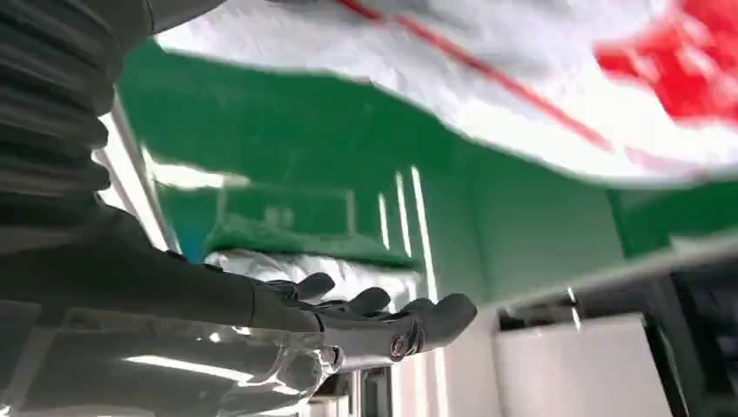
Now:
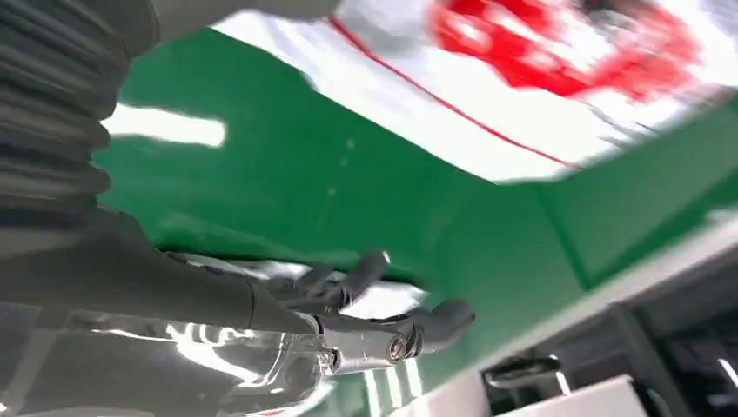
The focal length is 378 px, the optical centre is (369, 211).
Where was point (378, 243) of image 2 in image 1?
hidden
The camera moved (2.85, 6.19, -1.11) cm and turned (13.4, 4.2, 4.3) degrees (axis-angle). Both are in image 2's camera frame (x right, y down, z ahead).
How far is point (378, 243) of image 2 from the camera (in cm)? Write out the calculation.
Same point in image 1: hidden, so can't triangulate
Depth by eye ~ 37.0 cm
